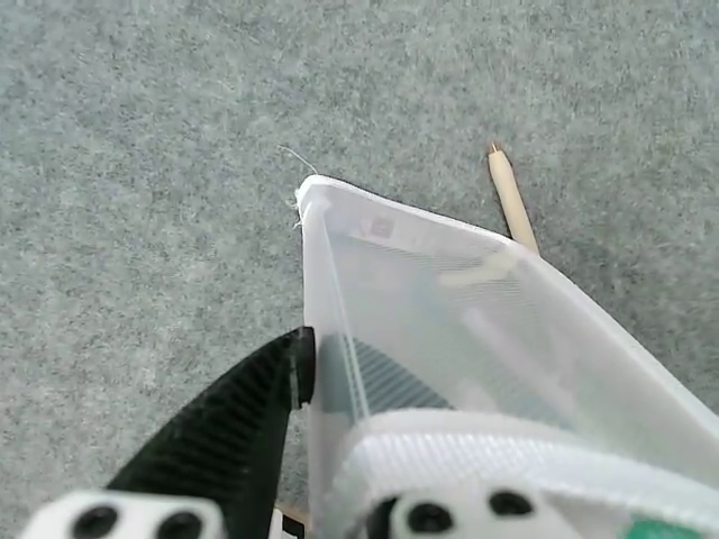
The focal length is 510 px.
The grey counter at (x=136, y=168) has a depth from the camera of 256 mm.
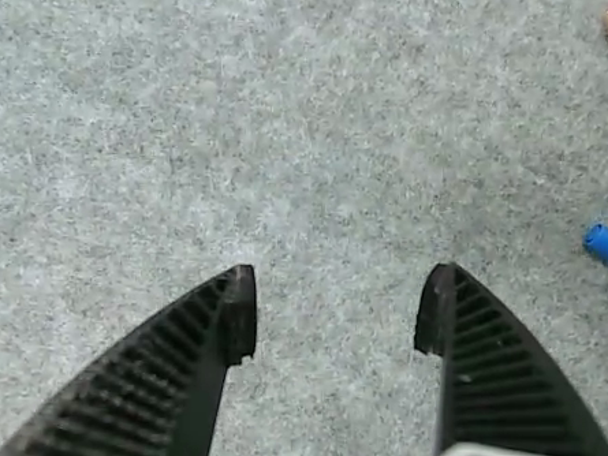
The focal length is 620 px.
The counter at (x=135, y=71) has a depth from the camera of 222 mm.
